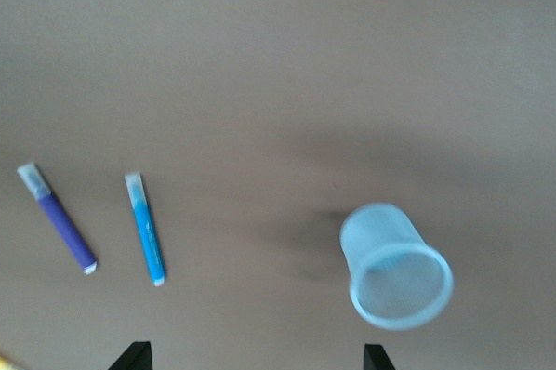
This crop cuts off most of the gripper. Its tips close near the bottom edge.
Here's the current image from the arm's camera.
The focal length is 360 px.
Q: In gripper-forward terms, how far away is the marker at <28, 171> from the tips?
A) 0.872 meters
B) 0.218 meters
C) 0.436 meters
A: B) 0.218 meters
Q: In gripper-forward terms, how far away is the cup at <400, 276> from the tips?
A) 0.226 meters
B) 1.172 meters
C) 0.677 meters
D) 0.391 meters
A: A) 0.226 meters
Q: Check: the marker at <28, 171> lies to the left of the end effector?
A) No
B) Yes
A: B) Yes
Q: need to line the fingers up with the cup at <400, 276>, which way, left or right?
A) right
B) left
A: A) right
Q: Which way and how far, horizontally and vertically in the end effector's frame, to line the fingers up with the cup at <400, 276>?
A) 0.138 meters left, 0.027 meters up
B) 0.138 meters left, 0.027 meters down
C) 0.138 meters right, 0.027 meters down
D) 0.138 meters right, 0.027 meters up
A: C) 0.138 meters right, 0.027 meters down
